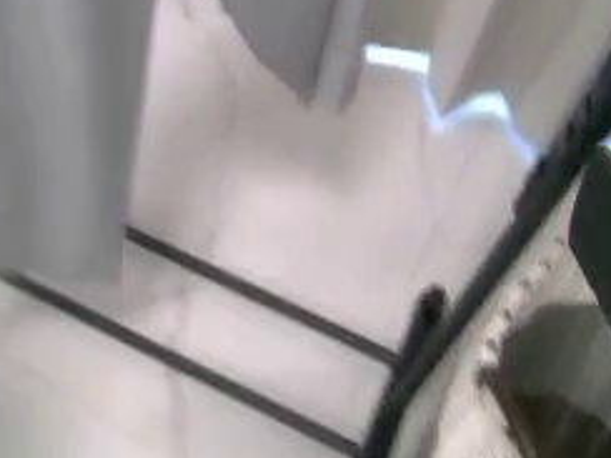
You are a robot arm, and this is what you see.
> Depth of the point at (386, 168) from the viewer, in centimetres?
130.7 cm.
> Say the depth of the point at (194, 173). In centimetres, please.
123.1 cm.
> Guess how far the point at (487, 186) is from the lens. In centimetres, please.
132.5 cm.
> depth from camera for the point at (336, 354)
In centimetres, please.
109.3 cm.
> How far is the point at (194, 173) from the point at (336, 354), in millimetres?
355 mm.
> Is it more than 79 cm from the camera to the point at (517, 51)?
Yes.
